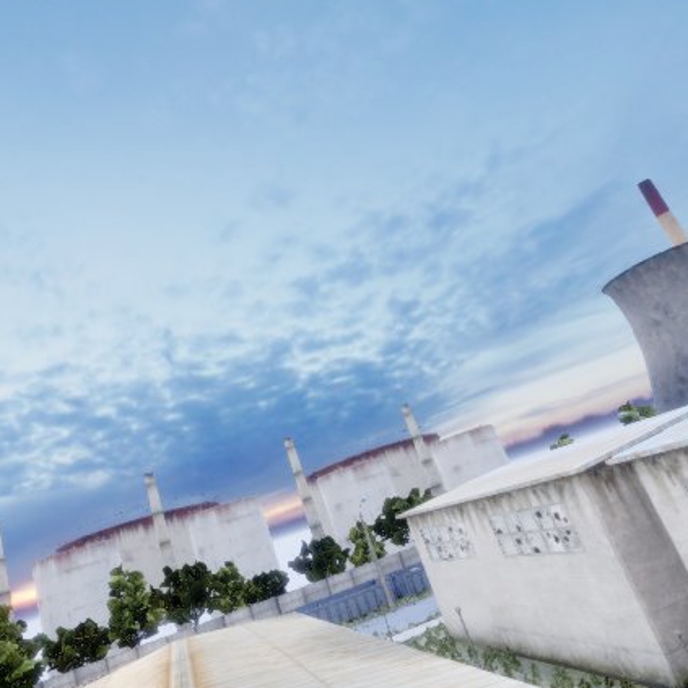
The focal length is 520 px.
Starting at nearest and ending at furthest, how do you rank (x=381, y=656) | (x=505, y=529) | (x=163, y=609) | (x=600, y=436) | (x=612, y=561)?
(x=381, y=656) < (x=612, y=561) < (x=600, y=436) < (x=505, y=529) < (x=163, y=609)

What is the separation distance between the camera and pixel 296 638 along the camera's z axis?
2004cm

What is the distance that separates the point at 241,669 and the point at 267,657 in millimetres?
1334

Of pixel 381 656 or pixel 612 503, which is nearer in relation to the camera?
pixel 381 656

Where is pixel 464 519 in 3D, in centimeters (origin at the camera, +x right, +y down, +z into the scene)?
(634, 981, 2887)

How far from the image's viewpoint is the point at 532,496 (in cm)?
2366

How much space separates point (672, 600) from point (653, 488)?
5261 millimetres

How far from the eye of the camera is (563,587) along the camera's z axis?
23.0 m

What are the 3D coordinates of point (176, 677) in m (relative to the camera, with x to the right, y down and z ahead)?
(-5.87, 11.71, 16.83)

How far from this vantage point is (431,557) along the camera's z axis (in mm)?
33184

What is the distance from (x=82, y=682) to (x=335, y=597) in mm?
25480

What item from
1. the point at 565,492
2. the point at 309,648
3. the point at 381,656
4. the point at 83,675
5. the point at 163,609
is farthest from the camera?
the point at 163,609

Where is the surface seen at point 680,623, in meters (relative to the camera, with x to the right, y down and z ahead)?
(11.97, 10.28, 19.87)

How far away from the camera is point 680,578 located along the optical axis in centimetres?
2065

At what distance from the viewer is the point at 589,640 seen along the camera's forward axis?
72.9 feet

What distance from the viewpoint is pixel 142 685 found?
58.9 ft

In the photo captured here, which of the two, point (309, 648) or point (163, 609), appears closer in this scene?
point (309, 648)

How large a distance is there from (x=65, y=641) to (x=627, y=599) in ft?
176

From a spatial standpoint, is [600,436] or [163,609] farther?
[163,609]

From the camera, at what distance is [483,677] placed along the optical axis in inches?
440

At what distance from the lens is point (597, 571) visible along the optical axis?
21.2 metres

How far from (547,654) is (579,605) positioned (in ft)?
14.4

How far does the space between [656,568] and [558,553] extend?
11.7 ft
